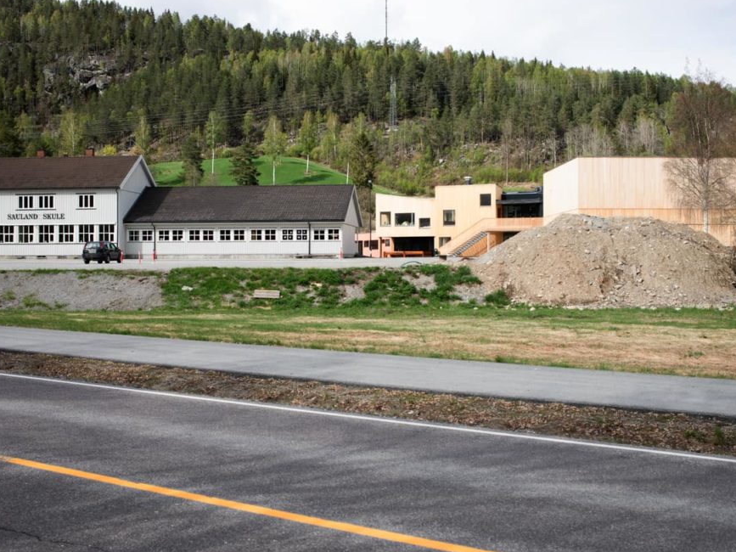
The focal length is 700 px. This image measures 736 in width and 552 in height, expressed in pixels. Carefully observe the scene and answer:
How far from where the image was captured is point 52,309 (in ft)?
106

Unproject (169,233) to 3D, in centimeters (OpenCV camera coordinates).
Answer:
(-1972, -417, 6983)

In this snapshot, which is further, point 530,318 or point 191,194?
point 191,194

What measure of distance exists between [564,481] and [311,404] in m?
4.86

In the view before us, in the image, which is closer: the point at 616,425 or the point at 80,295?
the point at 616,425

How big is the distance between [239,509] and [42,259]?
6803 centimetres

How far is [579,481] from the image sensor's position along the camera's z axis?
6.86 m

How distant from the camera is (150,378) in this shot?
12.9 metres

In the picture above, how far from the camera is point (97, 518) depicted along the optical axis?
225 inches

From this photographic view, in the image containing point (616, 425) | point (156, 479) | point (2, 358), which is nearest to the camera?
point (156, 479)

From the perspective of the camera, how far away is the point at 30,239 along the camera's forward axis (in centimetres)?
6998

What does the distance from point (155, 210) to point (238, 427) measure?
66.0 m

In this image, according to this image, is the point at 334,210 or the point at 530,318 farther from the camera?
the point at 334,210

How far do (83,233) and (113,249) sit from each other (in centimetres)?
1398

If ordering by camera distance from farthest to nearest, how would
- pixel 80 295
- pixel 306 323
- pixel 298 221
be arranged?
pixel 298 221 → pixel 80 295 → pixel 306 323

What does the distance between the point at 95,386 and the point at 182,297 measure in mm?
21718

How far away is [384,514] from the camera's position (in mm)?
5863

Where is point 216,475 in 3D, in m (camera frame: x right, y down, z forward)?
(-1.49, 1.95, 6.92)

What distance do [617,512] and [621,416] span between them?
4.05 meters

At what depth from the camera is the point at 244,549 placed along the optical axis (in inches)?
201

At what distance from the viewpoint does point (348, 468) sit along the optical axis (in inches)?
284

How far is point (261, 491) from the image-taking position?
643 cm

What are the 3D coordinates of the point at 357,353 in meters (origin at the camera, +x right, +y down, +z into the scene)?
(-0.23, 1.72, 15.61)
